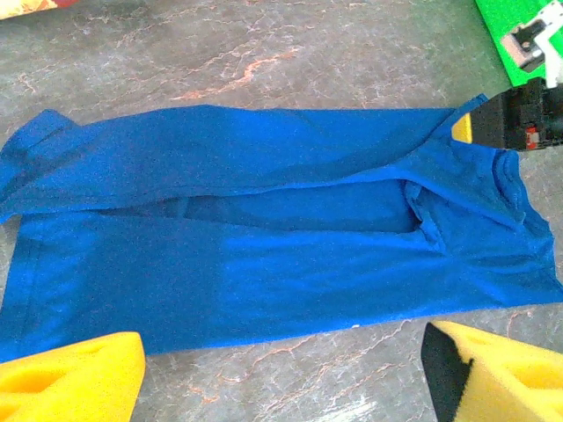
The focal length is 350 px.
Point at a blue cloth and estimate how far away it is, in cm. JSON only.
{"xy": [204, 226], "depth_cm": 33.0}
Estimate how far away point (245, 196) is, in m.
0.361
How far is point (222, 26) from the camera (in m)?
0.420
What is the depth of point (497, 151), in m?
0.495
